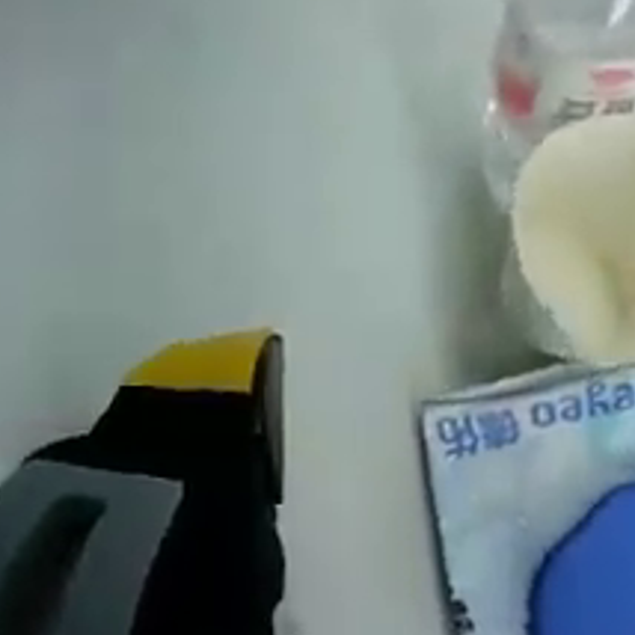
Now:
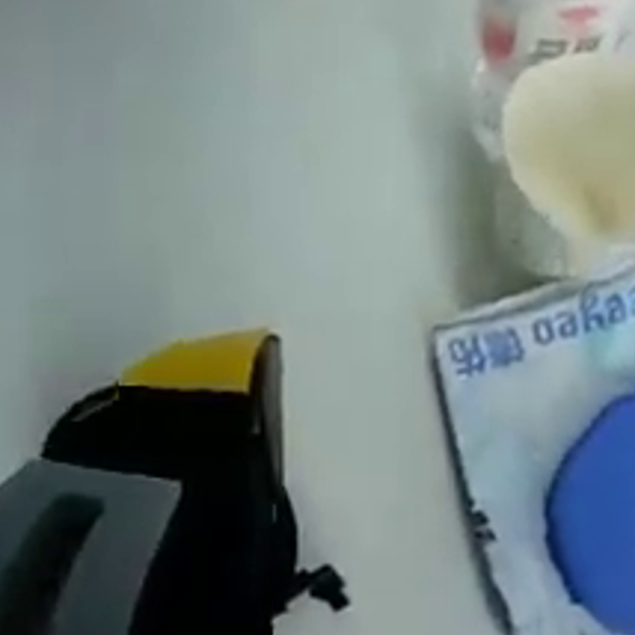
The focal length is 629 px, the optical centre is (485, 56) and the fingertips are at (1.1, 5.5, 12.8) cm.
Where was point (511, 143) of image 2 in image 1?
[524, 213]
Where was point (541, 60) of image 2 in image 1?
[566, 122]
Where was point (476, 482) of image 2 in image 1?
[457, 569]
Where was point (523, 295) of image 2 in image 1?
[525, 376]
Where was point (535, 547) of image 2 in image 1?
out of view
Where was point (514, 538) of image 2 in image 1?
[493, 627]
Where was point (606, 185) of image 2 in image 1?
[630, 265]
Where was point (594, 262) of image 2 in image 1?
[608, 353]
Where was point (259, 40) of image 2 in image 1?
[258, 46]
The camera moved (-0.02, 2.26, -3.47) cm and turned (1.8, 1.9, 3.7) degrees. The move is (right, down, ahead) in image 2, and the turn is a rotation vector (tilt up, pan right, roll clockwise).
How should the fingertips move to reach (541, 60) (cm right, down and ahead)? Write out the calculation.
Match in image 1: (566, 122)
Lens distortion: small
With the camera's turn undone = (566, 122) rotated by (-1.8, -1.9, -3.7) degrees = (550, 137)
Shift in y = 137 − 60 = 77 px
Pixels from centre = 137 − 56 = 81 px
Depth = (focal length × move down − pixels from centre × move ahead) / shift = (629 × 2.26 − 81 × (-3.47)) / 77 = (1421.54 − (-281.07)) / 77 = 1702.61 / 77 = 22.1 cm
Right of the camera = (x − centre x) × depth / focal length = (541 − 485) × 22.1 / 629 = 2.0 cm
Down from the camera = (y − centre y) × depth / focal length = (60 − 56) × 22.1 / 629 = 0.1 cm
From the fingertips = (right, down, depth) − fingertips = (2.0, 0.1, 22.1) − (1.1, 5.5, 12.8) = (0.9, -5.4, 9.3) cm
Is that point where the fingertips would close? no
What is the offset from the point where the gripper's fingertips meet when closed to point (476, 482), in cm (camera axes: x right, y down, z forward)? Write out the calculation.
Match in image 1: (457, 569)
Lens distortion: too large to triangulate
Depth ≈ 18.0 cm
Right of the camera ≈ -0.3 cm
Down from the camera ≈ 14.7 cm
From the fingertips = (right, down, depth) − fingertips = (-0.3, 14.7, 18.0) − (1.1, 5.5, 12.8) = (-1.4, 9.2, 5.2) cm
Is that point where the fingertips would close? no
